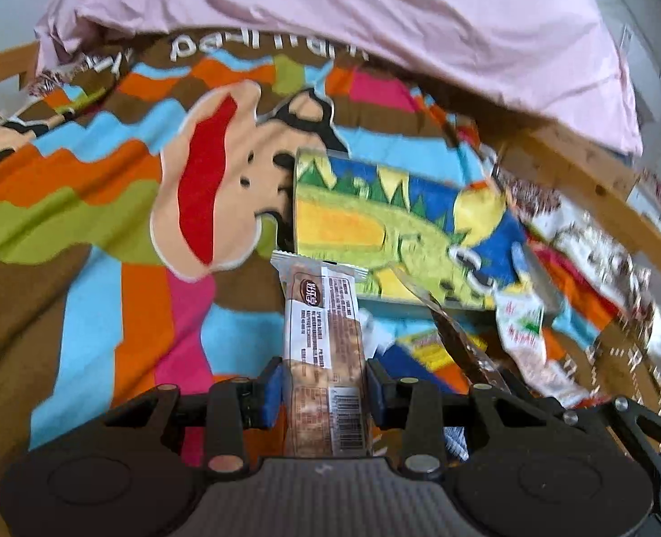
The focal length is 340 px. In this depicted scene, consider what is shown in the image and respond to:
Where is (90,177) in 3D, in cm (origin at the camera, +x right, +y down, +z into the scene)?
(-21.5, -8.6, 23.6)

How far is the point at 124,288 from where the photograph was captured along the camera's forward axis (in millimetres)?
216

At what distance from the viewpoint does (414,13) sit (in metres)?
0.542

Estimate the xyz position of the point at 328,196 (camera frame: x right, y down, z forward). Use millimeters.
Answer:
(-2, -96, 443)

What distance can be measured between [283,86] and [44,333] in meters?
0.469

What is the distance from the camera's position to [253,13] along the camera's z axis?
0.494 metres

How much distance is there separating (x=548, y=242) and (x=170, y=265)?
566 millimetres

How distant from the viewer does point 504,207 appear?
1.684 feet

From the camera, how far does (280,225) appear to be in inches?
14.01

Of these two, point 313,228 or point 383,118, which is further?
point 383,118

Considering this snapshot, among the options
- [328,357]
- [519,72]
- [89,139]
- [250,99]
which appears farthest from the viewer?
[519,72]

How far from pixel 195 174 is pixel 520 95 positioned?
745mm

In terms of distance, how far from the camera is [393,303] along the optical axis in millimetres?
301

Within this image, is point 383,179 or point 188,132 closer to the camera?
point 188,132

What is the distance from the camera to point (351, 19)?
1.790 ft

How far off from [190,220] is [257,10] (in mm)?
495

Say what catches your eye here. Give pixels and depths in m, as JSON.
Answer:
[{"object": "long brown-and-white wrapped snack bar", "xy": [322, 333], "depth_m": 0.155}]

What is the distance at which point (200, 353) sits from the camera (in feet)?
0.702
